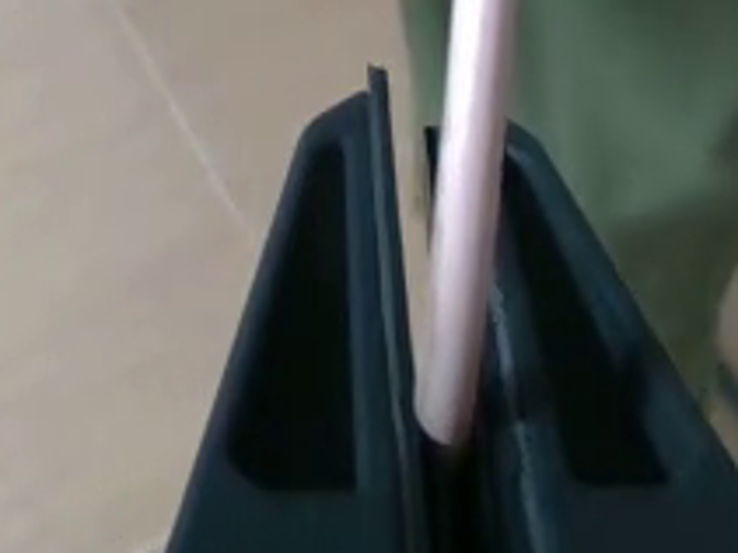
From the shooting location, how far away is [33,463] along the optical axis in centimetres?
120.4

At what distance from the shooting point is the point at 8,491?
3.924 feet

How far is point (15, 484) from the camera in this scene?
1.199m

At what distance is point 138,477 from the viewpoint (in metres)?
1.169

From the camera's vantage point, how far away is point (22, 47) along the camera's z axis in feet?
4.819

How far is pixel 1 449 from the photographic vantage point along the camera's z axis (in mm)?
1219

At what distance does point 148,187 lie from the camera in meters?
1.324
